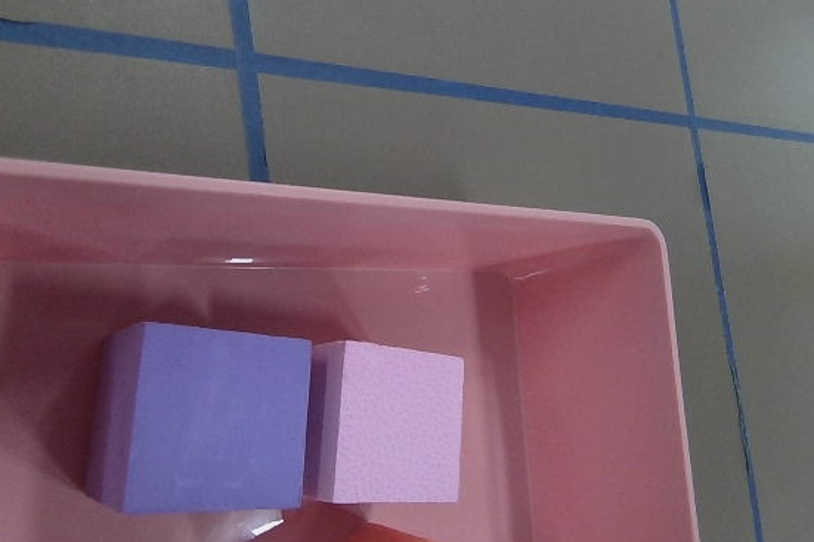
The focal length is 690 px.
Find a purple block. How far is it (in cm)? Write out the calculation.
Position in the image: (201, 414)
Edges: (96, 412), (304, 434)
Apparent size = √((304 - 96)² + (434 - 412)²) = 209 px
Physical size ≈ 7.7 cm
Distance = focal length × physical size / apparent size = 690 × 7.7 / 209 = 25.4 cm
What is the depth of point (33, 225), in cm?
21.2
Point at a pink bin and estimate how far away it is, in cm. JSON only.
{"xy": [569, 526], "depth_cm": 37.9}
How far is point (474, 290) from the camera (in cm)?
39.2
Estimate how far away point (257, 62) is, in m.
0.334
